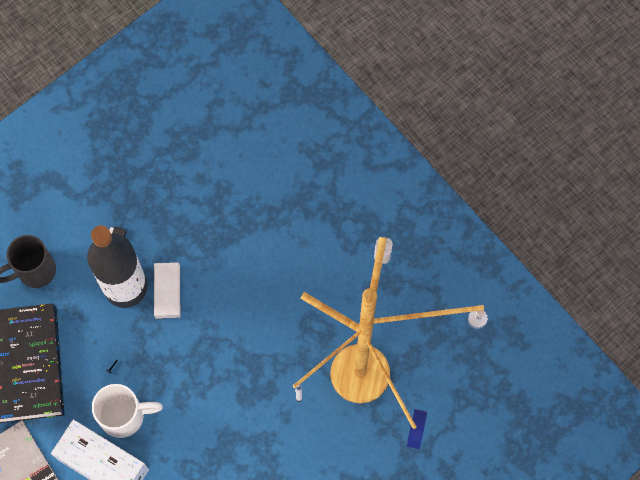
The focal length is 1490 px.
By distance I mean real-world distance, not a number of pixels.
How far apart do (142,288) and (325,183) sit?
0.373 m

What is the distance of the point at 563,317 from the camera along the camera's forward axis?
2.545 meters

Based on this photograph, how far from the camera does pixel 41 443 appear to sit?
2481 millimetres

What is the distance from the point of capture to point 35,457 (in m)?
2.463

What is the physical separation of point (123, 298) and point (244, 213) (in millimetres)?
268

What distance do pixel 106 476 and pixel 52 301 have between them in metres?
0.340

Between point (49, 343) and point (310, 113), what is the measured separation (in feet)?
2.013

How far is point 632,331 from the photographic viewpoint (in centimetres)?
333.2

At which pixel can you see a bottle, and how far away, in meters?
[116, 268], 2.356 meters

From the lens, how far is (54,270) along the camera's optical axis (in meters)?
2.557

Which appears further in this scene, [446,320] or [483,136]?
[483,136]

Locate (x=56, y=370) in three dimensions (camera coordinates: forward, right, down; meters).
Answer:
(2.483, -0.440, 0.218)

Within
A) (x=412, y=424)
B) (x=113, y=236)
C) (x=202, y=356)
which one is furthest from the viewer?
(x=202, y=356)

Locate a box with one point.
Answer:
(96, 456)

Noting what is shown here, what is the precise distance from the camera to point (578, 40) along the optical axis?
11.617 ft

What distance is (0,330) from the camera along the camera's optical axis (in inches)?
98.55

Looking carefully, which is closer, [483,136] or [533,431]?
[533,431]

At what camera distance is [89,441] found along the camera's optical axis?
2406mm

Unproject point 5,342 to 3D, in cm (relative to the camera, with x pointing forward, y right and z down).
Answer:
(249.7, -52.8, 17.2)
